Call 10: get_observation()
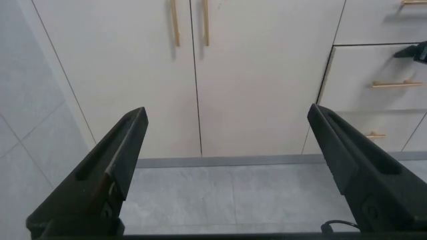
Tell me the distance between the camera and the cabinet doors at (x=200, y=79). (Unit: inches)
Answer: The estimated depth of the cabinet doors at (x=200, y=79) from the camera is 27.5 inches.
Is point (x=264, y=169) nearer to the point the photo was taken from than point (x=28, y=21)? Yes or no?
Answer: no
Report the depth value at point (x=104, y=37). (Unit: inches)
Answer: From where the picture was taken, point (x=104, y=37) is about 24.2 inches away.
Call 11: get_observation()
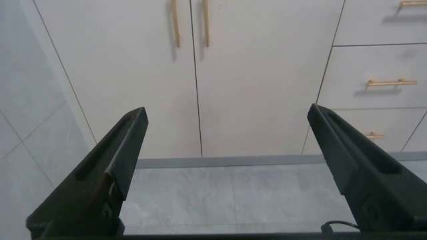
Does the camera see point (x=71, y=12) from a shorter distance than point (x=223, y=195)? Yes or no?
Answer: yes
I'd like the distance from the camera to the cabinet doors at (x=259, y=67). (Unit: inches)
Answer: The camera sees the cabinet doors at (x=259, y=67) at a depth of 26.6 inches.
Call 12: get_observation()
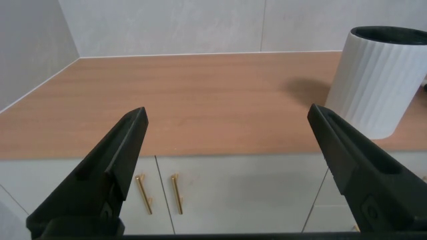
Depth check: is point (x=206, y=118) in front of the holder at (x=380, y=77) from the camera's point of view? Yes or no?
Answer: no
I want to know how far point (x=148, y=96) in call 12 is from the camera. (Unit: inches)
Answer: From the look of it, point (x=148, y=96) in call 12 is 24.9 inches from the camera.
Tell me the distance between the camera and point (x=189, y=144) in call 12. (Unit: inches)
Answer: In camera coordinates, point (x=189, y=144) in call 12 has a depth of 18.0 inches.
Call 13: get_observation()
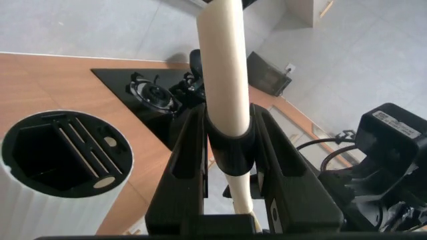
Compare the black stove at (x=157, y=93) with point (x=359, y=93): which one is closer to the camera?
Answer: Comparing the black stove at (x=157, y=93) with point (x=359, y=93), the nearer to the camera is the black stove at (x=157, y=93).
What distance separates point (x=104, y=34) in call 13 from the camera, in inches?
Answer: Seen from the camera, point (x=104, y=34) in call 13 lies at a depth of 31.8 inches.
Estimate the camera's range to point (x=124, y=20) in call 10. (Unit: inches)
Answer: Point (x=124, y=20) in call 10 has a depth from the camera of 23.1 inches.
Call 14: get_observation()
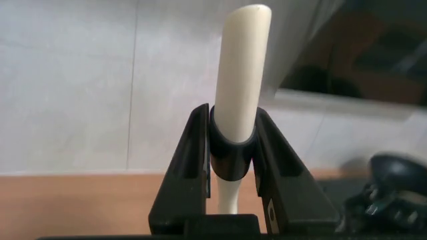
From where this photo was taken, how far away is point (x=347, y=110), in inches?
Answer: Point (x=347, y=110) is at a depth of 35.9 inches.
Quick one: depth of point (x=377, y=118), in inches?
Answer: Measured from the camera, point (x=377, y=118) is 40.9 inches away.
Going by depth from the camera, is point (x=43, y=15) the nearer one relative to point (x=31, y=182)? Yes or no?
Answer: yes
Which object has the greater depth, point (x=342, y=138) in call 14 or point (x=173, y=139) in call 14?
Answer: Given point (x=342, y=138) in call 14 and point (x=173, y=139) in call 14, the farther one from the lens is point (x=342, y=138) in call 14.
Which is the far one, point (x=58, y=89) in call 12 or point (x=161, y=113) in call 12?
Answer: Out of point (x=58, y=89) in call 12 and point (x=161, y=113) in call 12, the one further from the camera is point (x=58, y=89) in call 12.
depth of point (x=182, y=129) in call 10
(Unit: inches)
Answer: From where the picture was taken, point (x=182, y=129) in call 10 is about 32.2 inches away.
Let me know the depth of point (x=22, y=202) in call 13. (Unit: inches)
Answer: Looking through the camera, point (x=22, y=202) in call 13 is about 8.2 inches away.
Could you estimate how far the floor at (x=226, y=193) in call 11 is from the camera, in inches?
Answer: The floor at (x=226, y=193) in call 11 sits 36.3 inches from the camera.
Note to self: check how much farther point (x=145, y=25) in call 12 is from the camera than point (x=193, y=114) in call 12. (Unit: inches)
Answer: Point (x=145, y=25) in call 12 is more remote from the camera than point (x=193, y=114) in call 12 by 12.7 inches.
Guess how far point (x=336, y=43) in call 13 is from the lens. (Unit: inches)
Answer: The photo places point (x=336, y=43) in call 13 at a depth of 74.6 inches.
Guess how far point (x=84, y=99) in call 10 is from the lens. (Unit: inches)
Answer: Looking through the camera, point (x=84, y=99) in call 10 is about 28.9 inches away.
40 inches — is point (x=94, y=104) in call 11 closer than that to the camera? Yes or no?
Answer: yes
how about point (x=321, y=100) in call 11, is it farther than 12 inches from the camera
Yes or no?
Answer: yes
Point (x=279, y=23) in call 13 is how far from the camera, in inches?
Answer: The photo places point (x=279, y=23) in call 13 at a depth of 81.5 inches.
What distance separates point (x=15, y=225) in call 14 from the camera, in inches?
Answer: The distance between the lens and point (x=15, y=225) in call 14 is 19.9 inches.
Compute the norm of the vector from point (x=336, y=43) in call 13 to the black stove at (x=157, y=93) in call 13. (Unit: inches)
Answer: The 3D distance between point (x=336, y=43) in call 13 and the black stove at (x=157, y=93) in call 13 comes to 69.1 inches.
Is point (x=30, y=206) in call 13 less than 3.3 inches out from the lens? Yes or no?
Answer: no
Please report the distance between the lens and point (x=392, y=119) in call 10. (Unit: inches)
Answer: Point (x=392, y=119) in call 10 is at a depth of 31.6 inches.
